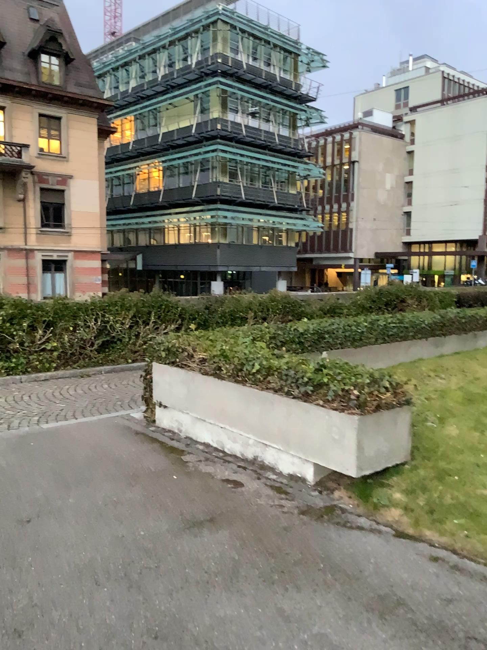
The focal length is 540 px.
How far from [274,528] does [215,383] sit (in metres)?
1.77

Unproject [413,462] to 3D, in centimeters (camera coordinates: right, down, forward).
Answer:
(127, 107, 400)

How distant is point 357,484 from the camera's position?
3.78 m

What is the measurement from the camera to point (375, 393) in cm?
381

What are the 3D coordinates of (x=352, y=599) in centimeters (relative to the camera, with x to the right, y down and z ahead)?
(51, 130, 249)

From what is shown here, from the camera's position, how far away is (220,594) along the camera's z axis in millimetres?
2568

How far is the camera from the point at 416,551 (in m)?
2.92

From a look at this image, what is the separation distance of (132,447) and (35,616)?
8.01 feet

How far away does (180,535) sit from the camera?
10.4 ft

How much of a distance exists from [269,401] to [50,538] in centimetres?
185

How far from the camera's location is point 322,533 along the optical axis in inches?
124

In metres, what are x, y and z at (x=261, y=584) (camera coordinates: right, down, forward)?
(0.09, 1.31, 2.65)

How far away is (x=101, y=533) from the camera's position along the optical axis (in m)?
3.19

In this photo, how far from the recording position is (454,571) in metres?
2.71

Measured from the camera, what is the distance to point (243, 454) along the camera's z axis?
461 cm
